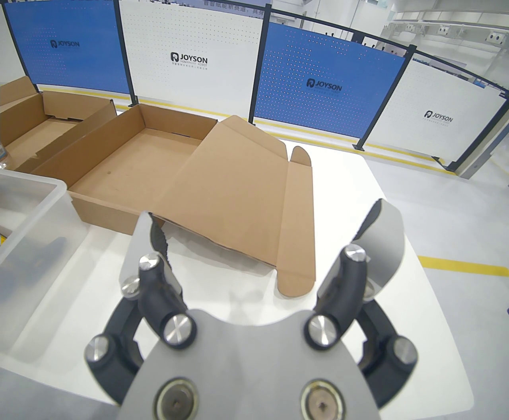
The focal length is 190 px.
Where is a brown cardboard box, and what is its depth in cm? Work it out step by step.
Location: (225, 181)
Edges: (80, 139), (313, 225)
Apparent size = √((313 − 80)² + (225 − 139)²) = 248 px
Actual size ≈ 48.4 cm
Distance from the camera = focal length × actual size ÷ apparent size = 190 × 48.4 ÷ 248 = 37.1 cm
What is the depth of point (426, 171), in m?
2.327
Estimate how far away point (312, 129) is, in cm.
247.6
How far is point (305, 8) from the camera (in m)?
2.073
